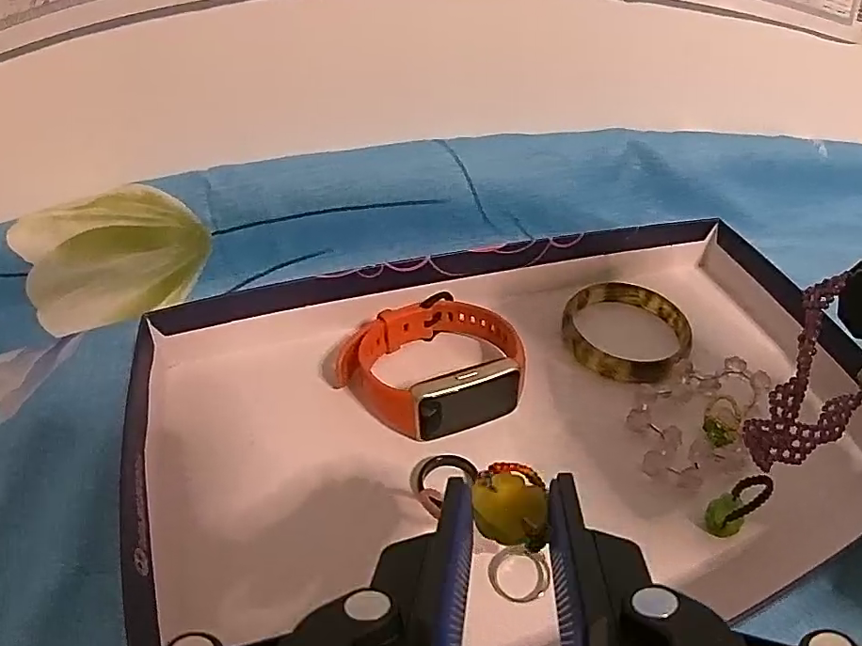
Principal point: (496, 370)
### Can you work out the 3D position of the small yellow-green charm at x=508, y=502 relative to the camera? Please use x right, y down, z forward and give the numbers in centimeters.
0.1, 3.4, 12.3

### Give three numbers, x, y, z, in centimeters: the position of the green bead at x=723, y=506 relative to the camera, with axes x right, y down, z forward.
7.8, 5.7, 19.2

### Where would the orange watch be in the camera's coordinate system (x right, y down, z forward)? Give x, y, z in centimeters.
-1.6, 1.9, 20.8

